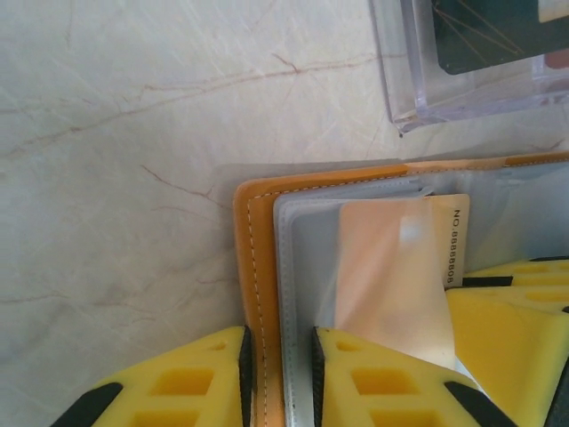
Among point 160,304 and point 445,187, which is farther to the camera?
point 445,187

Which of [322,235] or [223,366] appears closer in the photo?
[223,366]

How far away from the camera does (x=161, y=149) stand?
0.259 ft

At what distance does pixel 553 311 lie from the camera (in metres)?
0.085

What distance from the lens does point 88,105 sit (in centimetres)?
7.1

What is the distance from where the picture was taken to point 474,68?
0.103 m

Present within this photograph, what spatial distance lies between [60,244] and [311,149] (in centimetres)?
6.5

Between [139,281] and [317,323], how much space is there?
47 mm

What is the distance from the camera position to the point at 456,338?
0.361ft

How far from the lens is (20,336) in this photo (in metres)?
0.073

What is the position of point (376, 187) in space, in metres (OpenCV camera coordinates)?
(0.028, -0.008, 0.101)

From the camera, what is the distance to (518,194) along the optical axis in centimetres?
13.4

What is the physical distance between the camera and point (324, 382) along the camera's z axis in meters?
0.068

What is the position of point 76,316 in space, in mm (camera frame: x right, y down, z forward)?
(-45, 23, 77)

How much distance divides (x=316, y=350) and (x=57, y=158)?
6.9 centimetres

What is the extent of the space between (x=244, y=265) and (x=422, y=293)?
0.191 ft

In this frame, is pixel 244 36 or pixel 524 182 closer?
pixel 244 36

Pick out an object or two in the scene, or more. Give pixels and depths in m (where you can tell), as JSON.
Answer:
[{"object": "pale orange credit card", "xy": [391, 258], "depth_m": 0.101}, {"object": "clear rack", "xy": [462, 79]}]
